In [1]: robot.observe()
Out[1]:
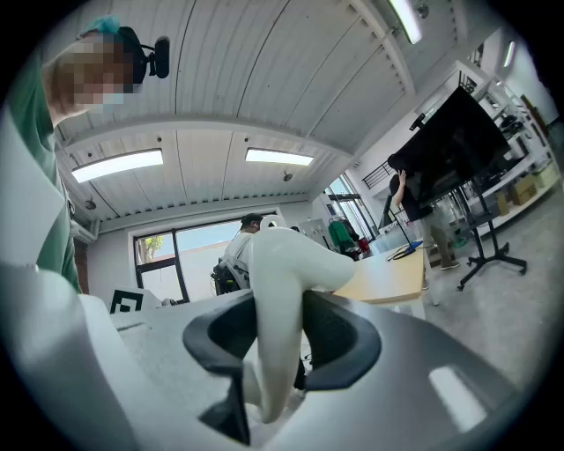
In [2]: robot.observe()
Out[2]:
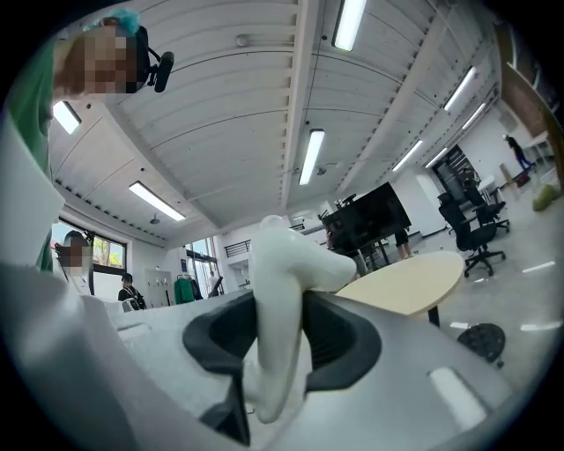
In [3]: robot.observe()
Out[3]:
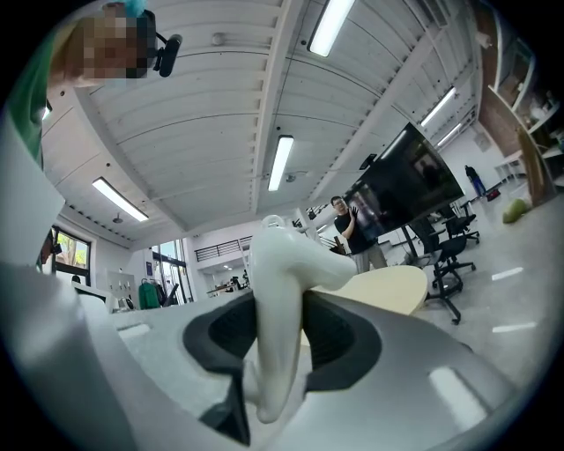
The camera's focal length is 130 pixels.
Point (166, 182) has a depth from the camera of 171 cm.
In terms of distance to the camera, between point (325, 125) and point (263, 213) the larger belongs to point (263, 213).
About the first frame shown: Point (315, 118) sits 173 cm from the camera.
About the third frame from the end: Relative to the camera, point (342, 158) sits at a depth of 286 cm.
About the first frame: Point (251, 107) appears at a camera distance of 128 cm.
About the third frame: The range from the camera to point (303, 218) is 401 cm.
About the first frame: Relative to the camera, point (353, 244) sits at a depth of 392 cm.
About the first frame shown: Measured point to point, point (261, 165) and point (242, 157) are 42 cm apart.
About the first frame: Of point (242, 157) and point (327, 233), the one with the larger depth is point (327, 233).
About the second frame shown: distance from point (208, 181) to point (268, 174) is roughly 113 cm
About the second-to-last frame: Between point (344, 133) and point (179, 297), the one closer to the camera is point (344, 133).
